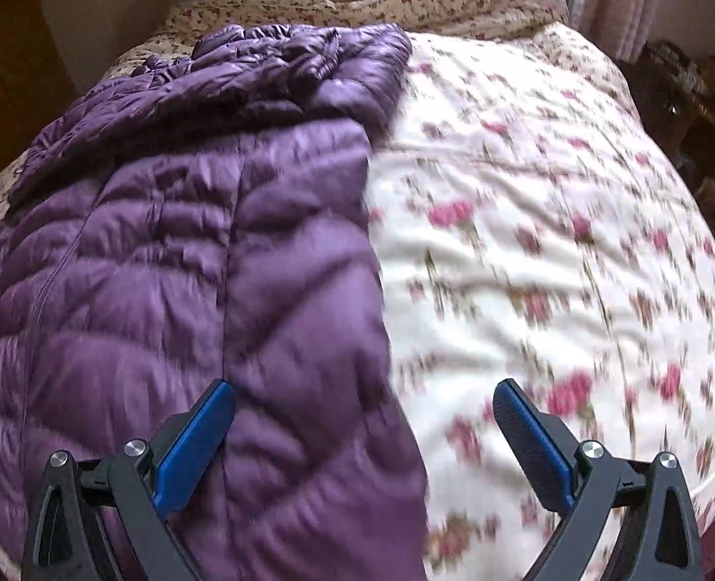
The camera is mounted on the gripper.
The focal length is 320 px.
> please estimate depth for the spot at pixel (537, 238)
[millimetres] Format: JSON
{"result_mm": 156}
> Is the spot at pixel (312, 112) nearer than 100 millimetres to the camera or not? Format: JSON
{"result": false}
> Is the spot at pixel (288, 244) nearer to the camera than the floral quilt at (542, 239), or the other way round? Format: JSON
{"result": "spot at pixel (288, 244)"}
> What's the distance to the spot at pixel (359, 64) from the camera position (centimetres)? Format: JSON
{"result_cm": 21.7}
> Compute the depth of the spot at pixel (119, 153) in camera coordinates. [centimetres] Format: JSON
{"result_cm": 19.2}
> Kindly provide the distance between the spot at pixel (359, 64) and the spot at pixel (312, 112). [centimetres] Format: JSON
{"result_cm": 8.4}
